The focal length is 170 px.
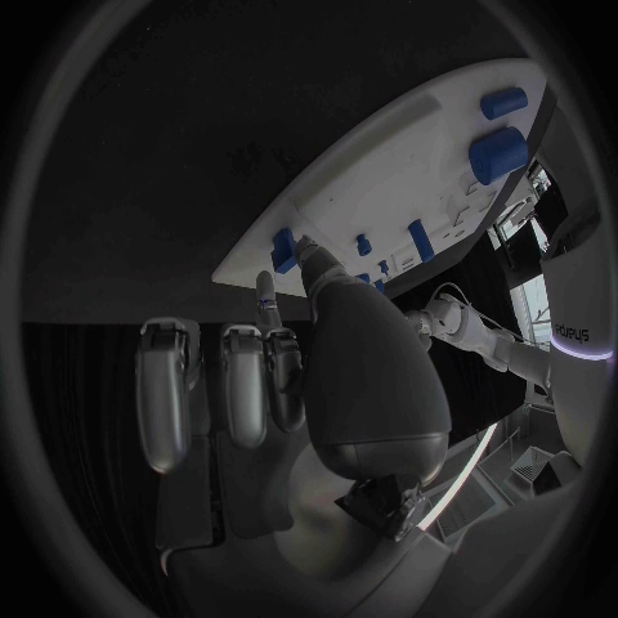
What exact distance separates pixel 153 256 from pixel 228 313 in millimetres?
165

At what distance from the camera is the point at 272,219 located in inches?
4.96

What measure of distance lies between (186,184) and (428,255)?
8.50 inches

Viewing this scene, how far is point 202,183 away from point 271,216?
0.176ft

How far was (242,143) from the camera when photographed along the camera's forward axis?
0.076 metres

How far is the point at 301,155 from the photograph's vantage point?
0.095 meters

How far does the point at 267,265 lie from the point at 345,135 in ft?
0.415

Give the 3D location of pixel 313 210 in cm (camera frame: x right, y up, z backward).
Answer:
(0.6, 5.3, -11.2)

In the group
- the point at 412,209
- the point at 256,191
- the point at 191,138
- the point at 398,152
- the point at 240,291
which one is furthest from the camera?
the point at 240,291

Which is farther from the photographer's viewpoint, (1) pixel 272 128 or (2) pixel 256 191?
(2) pixel 256 191

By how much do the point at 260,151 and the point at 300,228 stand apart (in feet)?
0.222

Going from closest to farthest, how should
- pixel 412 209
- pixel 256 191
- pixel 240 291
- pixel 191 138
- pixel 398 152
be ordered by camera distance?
pixel 191 138 < pixel 398 152 < pixel 256 191 < pixel 412 209 < pixel 240 291

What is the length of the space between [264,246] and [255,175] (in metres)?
0.060

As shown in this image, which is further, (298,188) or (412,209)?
(412,209)

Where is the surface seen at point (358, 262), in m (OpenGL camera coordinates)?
(0.082, 0.055, -0.250)

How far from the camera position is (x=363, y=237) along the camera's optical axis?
15.5 cm

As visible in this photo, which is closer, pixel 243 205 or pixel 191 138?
pixel 191 138

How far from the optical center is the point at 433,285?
110.6 cm

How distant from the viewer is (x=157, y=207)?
0.082 metres

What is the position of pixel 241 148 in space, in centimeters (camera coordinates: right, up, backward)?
(-3.6, 7.2, -7.9)

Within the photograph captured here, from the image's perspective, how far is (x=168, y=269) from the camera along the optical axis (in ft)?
0.437

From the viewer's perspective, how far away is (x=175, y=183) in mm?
77

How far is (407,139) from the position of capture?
2.93 inches
